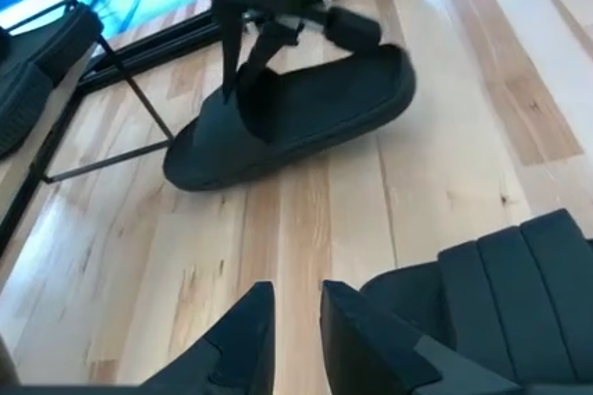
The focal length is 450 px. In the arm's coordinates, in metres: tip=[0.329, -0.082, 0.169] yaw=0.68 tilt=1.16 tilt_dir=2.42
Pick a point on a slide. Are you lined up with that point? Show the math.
Slide: pixel (312, 114)
Going straight down, the gripper lands: below the picture
Gap right in the picture: about -0.009 m
Gap up in the picture: about 0.251 m
Picture right, in the arm's axes = (cos(yaw), sin(yaw)) = (cos(0.68), sin(0.68)) = (0.778, 0.629)
Picture up, in the arm's axes = (-sin(yaw), cos(yaw)) = (-0.629, 0.778)
Move = gap right * picture right + gap up * picture up = -0.009 * (0.778, 0.629) + 0.251 * (-0.629, 0.778) = (-0.165, 0.190) m
New position = tip + move = (0.329, -0.082) + (-0.165, 0.190) = (0.164, 0.108) m
Distance to move = sqrt((-0.165)^2 + 0.190^2) = 0.252 m
Lined up (within 0.02 m)? 0.252 >= 0.02, so no
